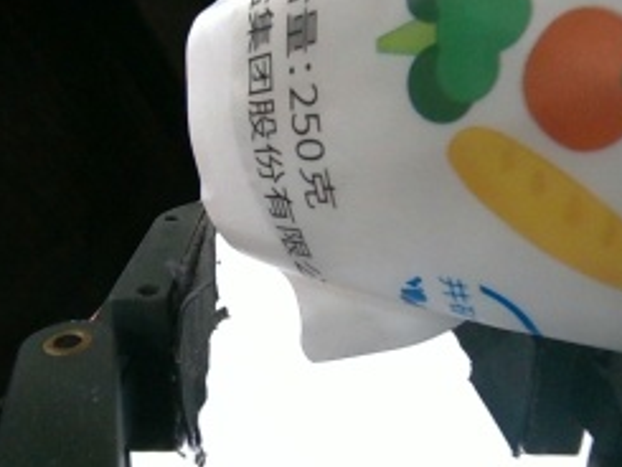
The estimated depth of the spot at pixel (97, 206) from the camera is 111.0 centimetres.
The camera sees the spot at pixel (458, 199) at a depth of 6.3 centimetres.
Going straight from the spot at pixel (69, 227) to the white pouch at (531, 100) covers 112.7 centimetres.
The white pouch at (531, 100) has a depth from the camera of 5.5 centimetres.
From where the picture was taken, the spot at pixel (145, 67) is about 120.4 centimetres away.
